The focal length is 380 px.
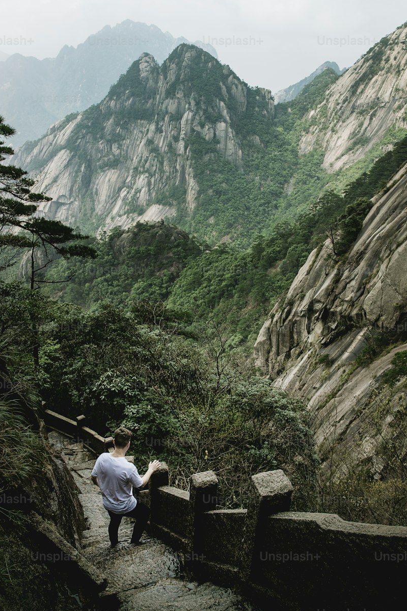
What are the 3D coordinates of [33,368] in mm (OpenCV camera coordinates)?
(-4955, 1834, 11176)

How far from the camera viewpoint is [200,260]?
2101 inches

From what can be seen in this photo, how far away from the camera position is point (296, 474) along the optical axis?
7.42 meters

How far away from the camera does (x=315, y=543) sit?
2.69 meters

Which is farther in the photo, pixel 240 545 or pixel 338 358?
pixel 338 358

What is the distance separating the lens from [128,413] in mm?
8505

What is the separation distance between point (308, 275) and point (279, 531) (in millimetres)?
18155

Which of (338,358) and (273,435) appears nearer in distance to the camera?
(273,435)

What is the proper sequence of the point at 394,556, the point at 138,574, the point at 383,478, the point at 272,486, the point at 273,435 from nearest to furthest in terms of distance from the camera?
1. the point at 394,556
2. the point at 272,486
3. the point at 138,574
4. the point at 383,478
5. the point at 273,435

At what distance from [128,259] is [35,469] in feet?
182

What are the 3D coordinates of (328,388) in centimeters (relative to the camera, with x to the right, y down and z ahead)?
(399, 264, 1232)

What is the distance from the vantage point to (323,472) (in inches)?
338

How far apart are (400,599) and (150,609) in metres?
2.24

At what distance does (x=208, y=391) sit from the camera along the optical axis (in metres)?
10.00

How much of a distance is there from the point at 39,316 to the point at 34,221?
3.68 meters

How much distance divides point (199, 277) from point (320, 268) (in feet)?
106

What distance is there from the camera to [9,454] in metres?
3.84

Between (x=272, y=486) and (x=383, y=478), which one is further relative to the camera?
(x=383, y=478)

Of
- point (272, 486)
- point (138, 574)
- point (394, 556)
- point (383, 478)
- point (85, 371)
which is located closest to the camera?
point (394, 556)

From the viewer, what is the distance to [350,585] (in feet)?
8.03

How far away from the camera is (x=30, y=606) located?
291 centimetres

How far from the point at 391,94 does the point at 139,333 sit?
85.9m

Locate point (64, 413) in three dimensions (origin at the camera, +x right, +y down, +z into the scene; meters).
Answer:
(-4.69, 3.64, 13.01)
